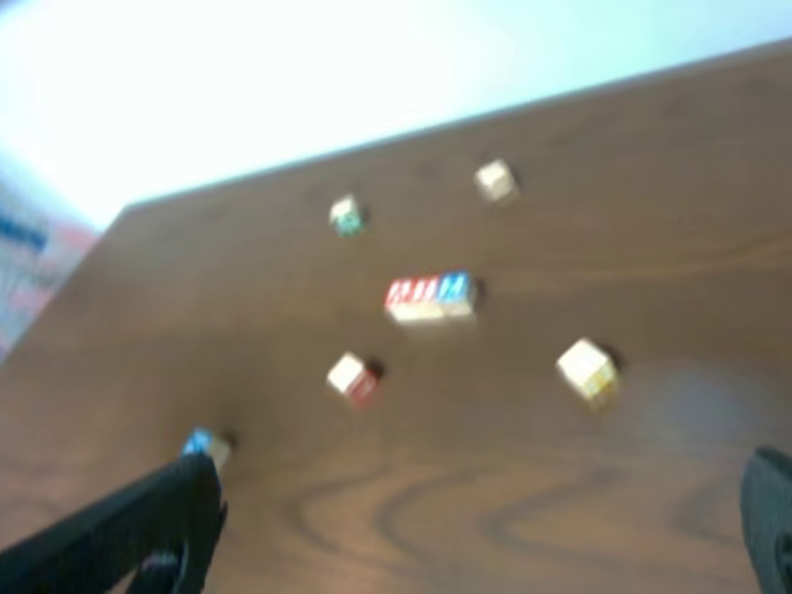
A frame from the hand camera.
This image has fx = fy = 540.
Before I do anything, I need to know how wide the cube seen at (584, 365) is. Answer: Side to side, the width of the cube seen at (584, 365) is about 5.0 cm.
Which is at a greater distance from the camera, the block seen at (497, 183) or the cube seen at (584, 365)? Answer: Measured from the camera, the farther of the block seen at (497, 183) and the cube seen at (584, 365) is the block.
